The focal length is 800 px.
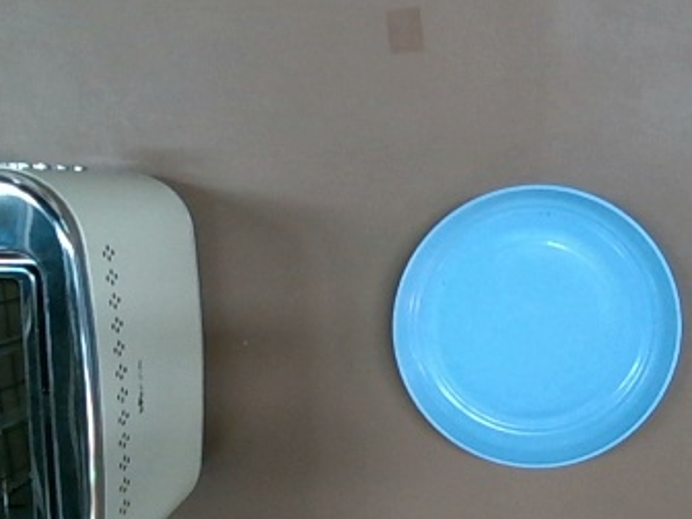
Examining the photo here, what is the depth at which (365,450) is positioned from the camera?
591mm

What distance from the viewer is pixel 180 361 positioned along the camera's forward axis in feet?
1.763

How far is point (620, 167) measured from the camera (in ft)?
1.782

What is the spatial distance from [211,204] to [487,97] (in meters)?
0.211

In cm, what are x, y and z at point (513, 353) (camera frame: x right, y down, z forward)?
(12.0, 6.7, 55.8)

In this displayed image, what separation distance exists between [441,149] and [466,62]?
0.202ft

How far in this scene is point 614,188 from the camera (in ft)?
1.788

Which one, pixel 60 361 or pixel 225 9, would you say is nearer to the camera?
pixel 60 361

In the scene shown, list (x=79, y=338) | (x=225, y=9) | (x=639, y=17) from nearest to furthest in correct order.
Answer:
(x=79, y=338)
(x=639, y=17)
(x=225, y=9)

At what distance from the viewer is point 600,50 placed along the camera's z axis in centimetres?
53.9

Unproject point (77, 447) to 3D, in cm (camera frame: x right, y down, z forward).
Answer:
(-13.9, 9.9, 43.1)

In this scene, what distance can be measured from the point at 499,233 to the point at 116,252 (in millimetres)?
251

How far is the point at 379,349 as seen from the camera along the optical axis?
582 millimetres

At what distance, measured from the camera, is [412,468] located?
58.6 centimetres

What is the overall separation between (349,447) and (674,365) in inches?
9.56

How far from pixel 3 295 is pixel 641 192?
40.5 cm

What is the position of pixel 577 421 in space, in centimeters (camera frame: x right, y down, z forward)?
(16.6, 11.6, 55.2)

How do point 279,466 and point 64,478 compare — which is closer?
point 64,478

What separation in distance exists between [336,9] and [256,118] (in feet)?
0.310

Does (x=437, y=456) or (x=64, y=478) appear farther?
(x=437, y=456)

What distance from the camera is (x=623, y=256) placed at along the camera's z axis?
1.757 ft

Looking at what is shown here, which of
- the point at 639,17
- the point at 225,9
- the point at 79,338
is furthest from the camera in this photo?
the point at 225,9

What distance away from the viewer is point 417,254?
0.550 meters
